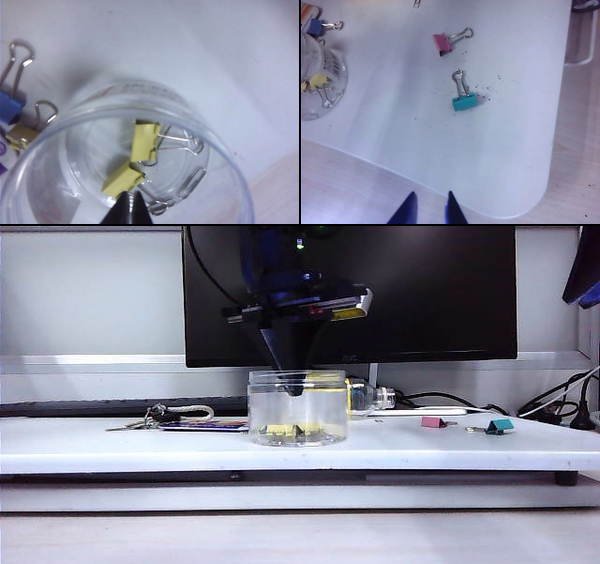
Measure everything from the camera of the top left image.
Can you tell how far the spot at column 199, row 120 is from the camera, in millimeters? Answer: I'd estimate 136 mm.
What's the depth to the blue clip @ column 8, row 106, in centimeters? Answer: Its depth is about 12.7 cm.
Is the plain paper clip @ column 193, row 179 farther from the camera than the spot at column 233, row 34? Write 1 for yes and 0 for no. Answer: 1
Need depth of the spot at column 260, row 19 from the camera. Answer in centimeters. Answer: It's roughly 12.0 cm from the lens.
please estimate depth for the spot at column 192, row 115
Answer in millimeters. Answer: Maybe 136 mm.
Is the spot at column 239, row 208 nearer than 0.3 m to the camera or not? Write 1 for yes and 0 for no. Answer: 1
